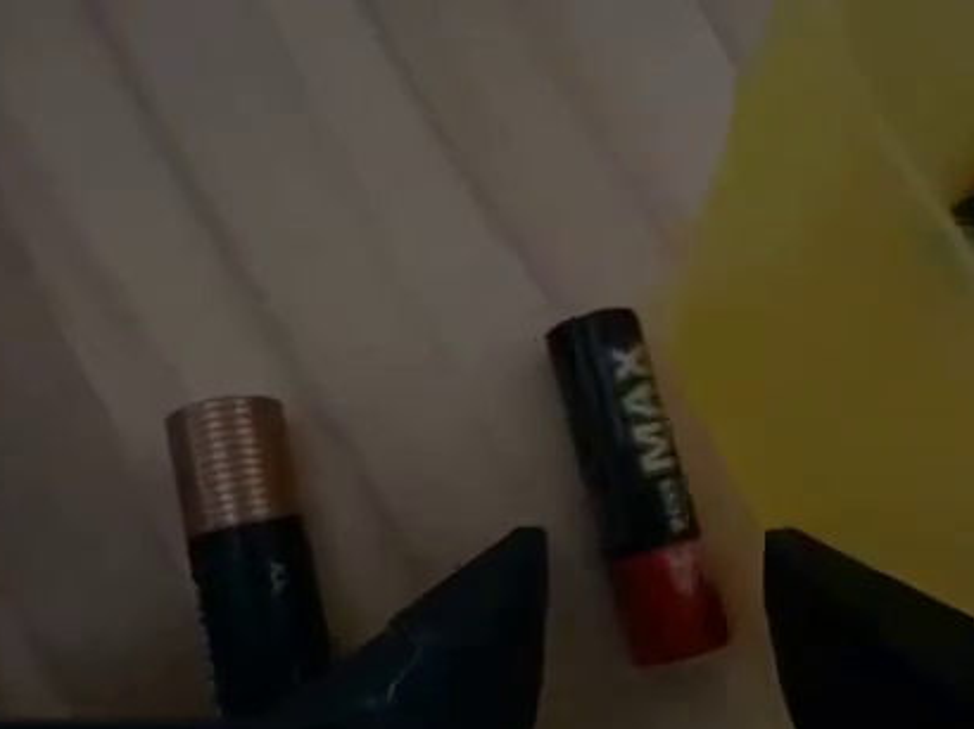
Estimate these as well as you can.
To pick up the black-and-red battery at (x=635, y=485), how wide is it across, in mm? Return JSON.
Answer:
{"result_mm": 13}
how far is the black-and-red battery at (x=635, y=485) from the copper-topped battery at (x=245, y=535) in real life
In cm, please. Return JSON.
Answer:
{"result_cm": 5.0}
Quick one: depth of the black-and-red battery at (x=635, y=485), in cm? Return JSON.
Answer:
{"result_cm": 10.4}
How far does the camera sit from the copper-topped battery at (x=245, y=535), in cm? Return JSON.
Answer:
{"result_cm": 9.4}
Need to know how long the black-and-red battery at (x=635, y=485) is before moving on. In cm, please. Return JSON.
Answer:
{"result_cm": 4.9}
